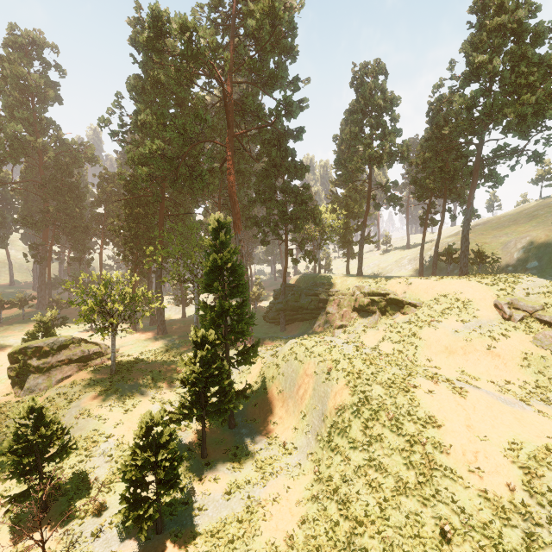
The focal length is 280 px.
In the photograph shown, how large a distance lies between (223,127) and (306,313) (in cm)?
2890

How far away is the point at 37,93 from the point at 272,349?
6553cm

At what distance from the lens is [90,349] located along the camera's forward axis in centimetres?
2989

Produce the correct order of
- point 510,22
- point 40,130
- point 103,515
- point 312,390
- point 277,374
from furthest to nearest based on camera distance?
point 40,130, point 510,22, point 277,374, point 312,390, point 103,515

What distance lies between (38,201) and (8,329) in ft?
108

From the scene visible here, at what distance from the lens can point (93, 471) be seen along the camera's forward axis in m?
17.0

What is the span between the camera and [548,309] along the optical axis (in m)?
22.8

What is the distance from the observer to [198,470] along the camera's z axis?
17453mm

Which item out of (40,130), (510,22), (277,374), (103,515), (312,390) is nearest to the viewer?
(103,515)

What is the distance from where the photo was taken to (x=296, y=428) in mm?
20078

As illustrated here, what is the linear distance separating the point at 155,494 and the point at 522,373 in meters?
24.9

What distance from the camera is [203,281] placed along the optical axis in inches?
784

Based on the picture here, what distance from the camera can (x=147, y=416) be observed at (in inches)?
508

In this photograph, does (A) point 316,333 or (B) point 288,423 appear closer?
(B) point 288,423

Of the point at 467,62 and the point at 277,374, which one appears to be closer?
the point at 277,374

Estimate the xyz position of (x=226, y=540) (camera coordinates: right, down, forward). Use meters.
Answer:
(-2.36, 12.59, 13.14)

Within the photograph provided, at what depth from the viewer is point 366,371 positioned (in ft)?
62.2

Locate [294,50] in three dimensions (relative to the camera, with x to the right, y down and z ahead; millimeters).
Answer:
(2467, -30006, 36719)

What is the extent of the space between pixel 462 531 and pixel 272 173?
3691cm

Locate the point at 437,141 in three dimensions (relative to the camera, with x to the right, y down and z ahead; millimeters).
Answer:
(21094, -17494, 36000)

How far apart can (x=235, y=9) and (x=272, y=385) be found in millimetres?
44542

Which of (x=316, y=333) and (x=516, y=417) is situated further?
(x=316, y=333)

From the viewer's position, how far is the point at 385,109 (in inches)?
1455
